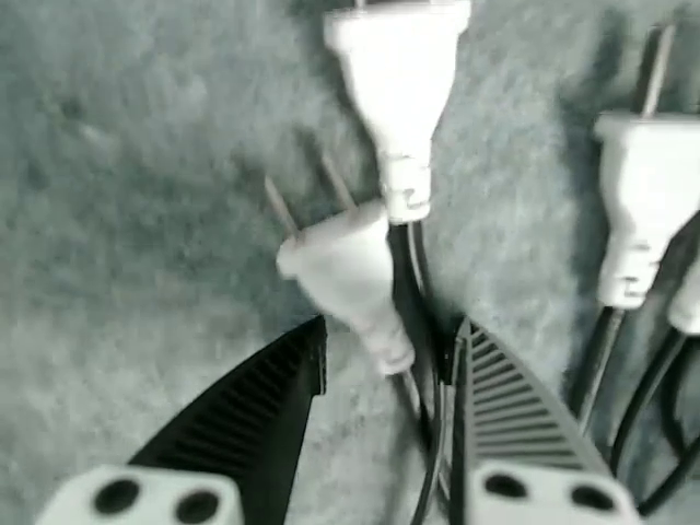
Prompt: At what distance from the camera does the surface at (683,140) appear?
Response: 9.8 centimeters

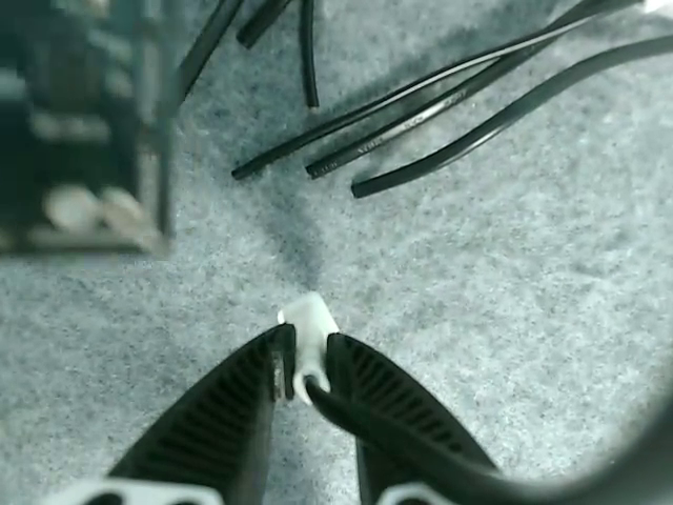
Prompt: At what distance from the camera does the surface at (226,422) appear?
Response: 9.3 centimeters

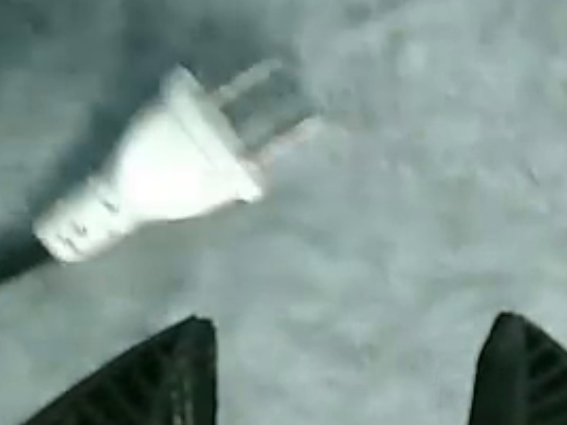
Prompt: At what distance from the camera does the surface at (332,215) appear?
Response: 17.8 centimeters

